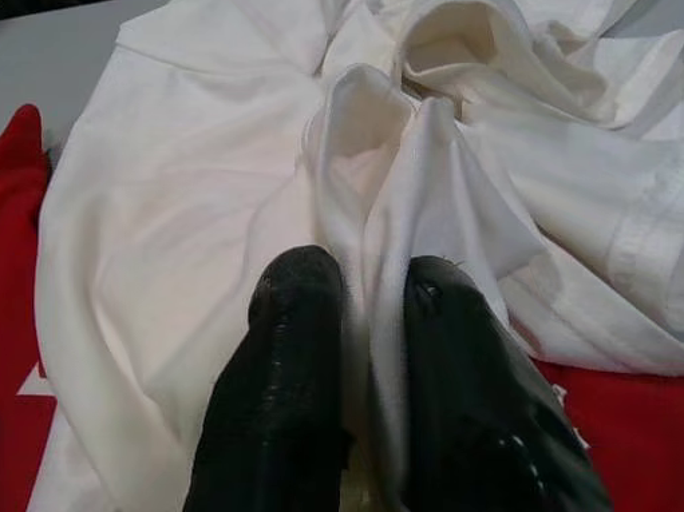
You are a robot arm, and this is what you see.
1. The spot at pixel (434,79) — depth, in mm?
171 millimetres
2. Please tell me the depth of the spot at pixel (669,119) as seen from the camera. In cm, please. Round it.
18 centimetres
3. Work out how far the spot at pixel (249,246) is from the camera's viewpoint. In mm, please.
124 millimetres
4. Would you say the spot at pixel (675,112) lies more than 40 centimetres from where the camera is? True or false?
false
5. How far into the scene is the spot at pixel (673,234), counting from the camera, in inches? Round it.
5 inches
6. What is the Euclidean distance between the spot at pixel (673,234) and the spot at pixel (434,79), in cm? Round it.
8 centimetres
